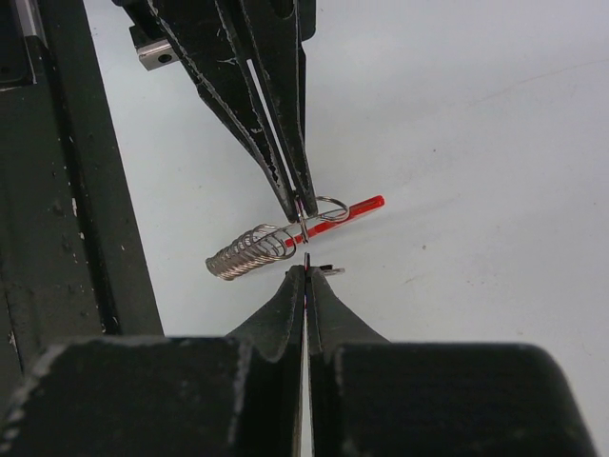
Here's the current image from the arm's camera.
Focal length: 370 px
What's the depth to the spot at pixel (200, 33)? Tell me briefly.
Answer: 113mm, roughly.
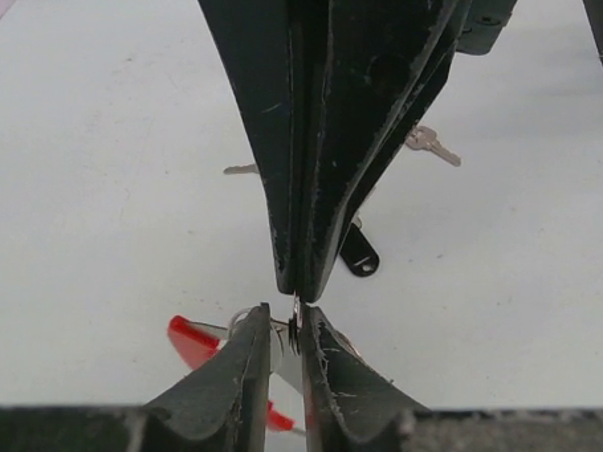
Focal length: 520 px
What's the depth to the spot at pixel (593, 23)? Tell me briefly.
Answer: 488mm, roughly.
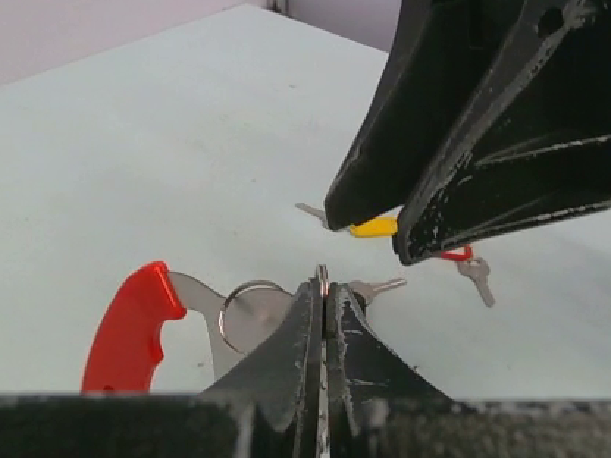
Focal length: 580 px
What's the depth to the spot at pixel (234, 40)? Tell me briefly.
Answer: 791mm, roughly.
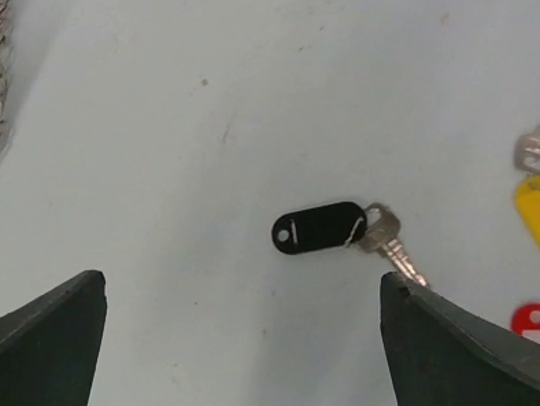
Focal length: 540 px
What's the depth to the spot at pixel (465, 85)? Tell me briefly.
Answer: 276mm, roughly.
